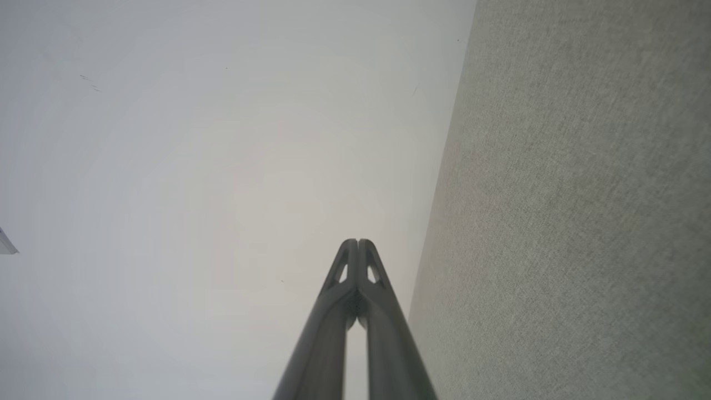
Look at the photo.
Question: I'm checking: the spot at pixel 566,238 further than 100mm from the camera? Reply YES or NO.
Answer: YES.

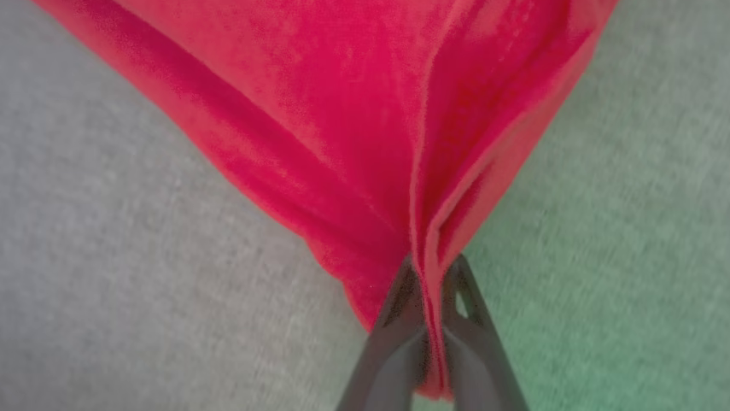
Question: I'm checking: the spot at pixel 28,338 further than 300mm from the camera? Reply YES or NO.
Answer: NO.

